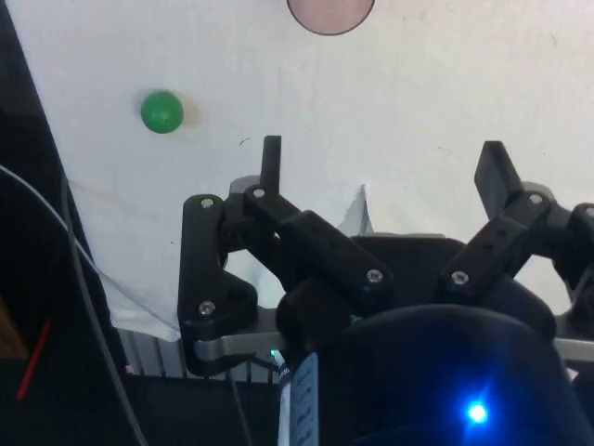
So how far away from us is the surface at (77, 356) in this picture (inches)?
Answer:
42.6 in
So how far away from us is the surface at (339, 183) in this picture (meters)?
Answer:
0.695 m
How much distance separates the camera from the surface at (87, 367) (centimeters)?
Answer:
107.1 cm
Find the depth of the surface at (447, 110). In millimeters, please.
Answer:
613 mm
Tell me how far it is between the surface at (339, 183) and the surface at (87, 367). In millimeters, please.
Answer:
663 mm
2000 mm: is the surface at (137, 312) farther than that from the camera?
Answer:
no
